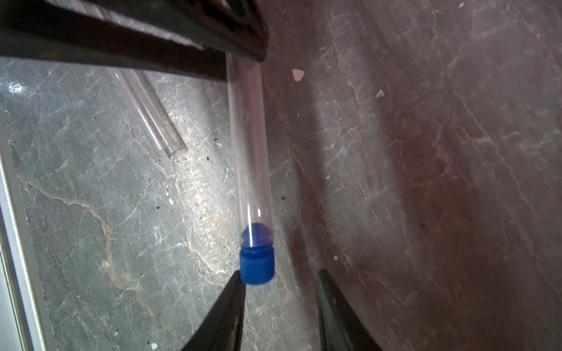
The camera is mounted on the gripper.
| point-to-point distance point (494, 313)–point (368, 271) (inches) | 3.4 |
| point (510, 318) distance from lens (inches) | 5.2 |
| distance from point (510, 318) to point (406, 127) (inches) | 5.5 |
